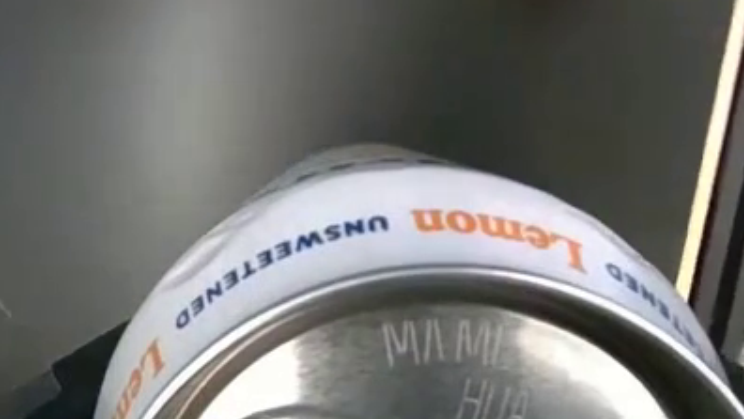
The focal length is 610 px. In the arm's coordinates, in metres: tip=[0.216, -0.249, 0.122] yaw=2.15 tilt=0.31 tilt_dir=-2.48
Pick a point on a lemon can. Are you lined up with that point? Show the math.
Lemon can: pixel (434, 391)
Where the gripper would land: (374, 324)
Offset right in the image: about 0.001 m
Offset up in the image: about 0.007 m, after correcting for the viewing angle (in raw pixels, the point is below the landing spot)
Image right, in the arm's axes = (cos(yaw), sin(yaw)) = (cos(2.15), sin(2.15)) = (-0.547, 0.837)
Image up, in the arm's axes = (-sin(yaw), cos(yaw)) = (-0.837, -0.547)
Move = offset right * image right + offset up * image up = 0.001 * (-0.547, 0.837) + 0.007 * (-0.837, -0.547) = (-0.006, -0.003) m
Goal = tip + move = (0.216, -0.249) + (-0.006, -0.003) = (0.210, -0.252) m
Length of the move = sqrt((-0.006)^2 + (-0.003)^2) = 0.007 m
Lined up (within 0.02 m)? 0.007 < 0.02, so yes
